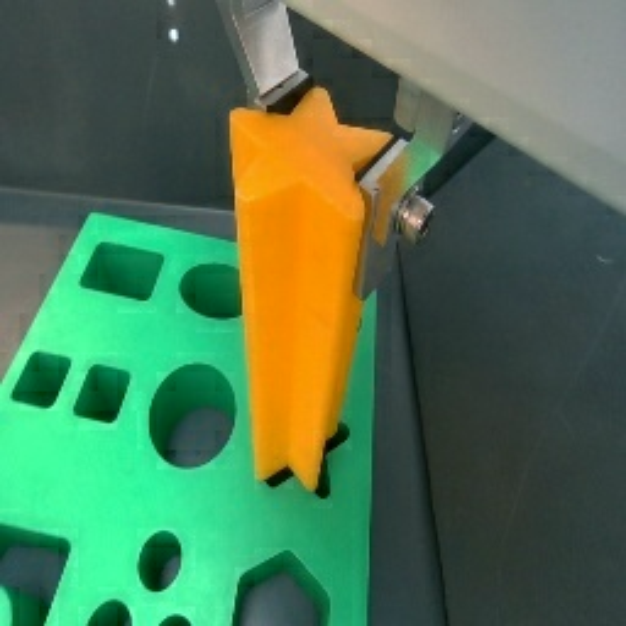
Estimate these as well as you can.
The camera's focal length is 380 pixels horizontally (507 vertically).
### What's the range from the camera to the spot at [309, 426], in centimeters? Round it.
Approximately 18 centimeters.

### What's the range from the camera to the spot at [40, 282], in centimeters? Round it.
Approximately 33 centimeters.

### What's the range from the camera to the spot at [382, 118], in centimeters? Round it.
Approximately 35 centimeters.

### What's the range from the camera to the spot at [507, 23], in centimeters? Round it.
Approximately 6 centimeters.

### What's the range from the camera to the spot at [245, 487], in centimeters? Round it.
Approximately 22 centimeters.

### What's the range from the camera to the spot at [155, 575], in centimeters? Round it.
Approximately 21 centimeters.

